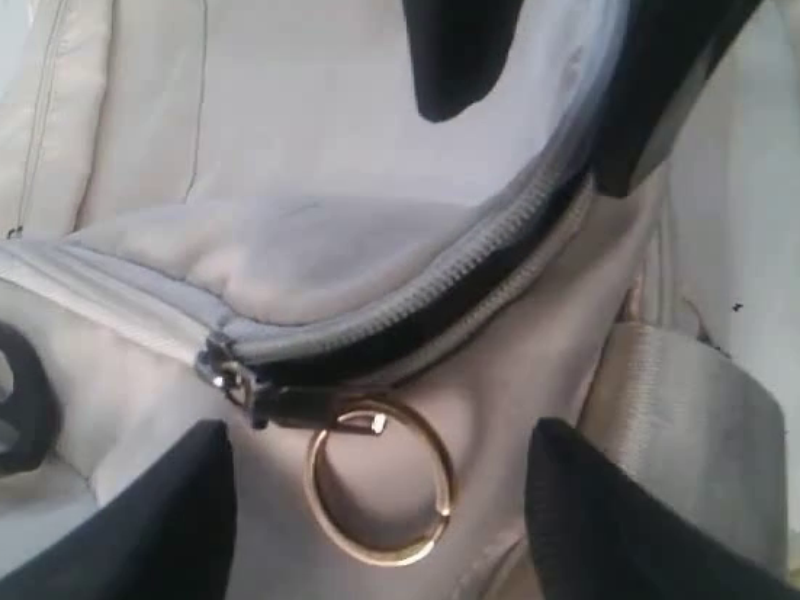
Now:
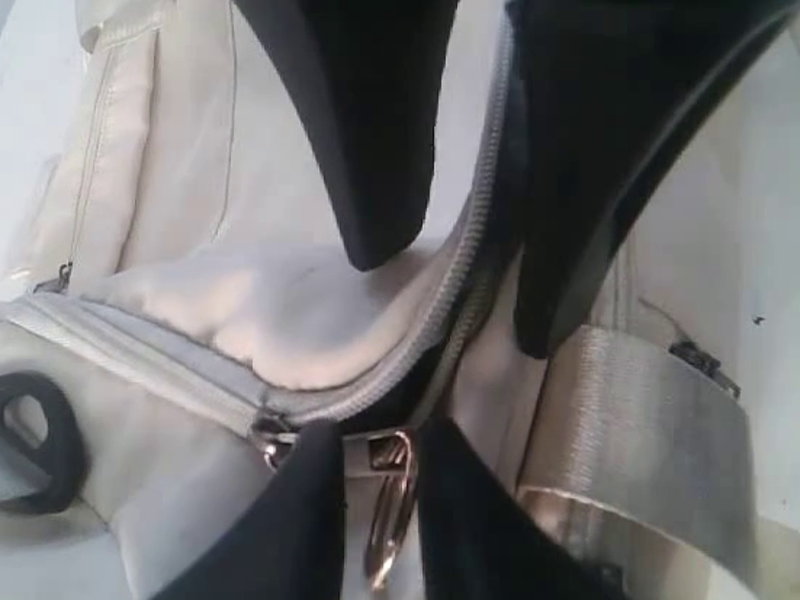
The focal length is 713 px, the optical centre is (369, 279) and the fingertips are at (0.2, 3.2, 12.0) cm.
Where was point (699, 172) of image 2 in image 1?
[698, 148]
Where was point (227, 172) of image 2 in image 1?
[196, 134]
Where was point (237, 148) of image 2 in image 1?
[208, 108]
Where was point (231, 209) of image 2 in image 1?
[202, 175]
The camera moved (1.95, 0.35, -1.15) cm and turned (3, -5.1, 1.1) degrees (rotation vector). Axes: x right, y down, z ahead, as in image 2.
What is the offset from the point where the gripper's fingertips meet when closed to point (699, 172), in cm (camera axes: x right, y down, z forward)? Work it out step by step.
In image 1: (698, 148)
Lens distortion: small
Corrected for the turn = (698, 148) rotated by (-3, 5.1, -1.1) degrees = (773, 174)
Parallax in x = 773 - 699 = 74 px
Pixels from centre = 773 - 369 = 404 px
Depth = (focal length * move right - pixels from centre * move ahead) / parallax = (713 * 1.95 - 404 * (-1.15)) / 74 = (1390.35 - (-464.6)) / 74 = 1854.95 / 74 = 25.1 cm
Right of the camera = (x - centre x) * depth / focal length = (699 - 369) * 25.1 / 713 = 11.6 cm
Down from the camera = (y - centre y) * depth / focal length = (172 - 279) * 25.1 / 713 = -3.8 cm
From the fingertips = (right, down, depth) - fingertips = (11.6, -3.8, 25.1) - (0.2, 3.2, 12.0) = (11.4, -7.0, 13.1) cm
Between the fingers? no
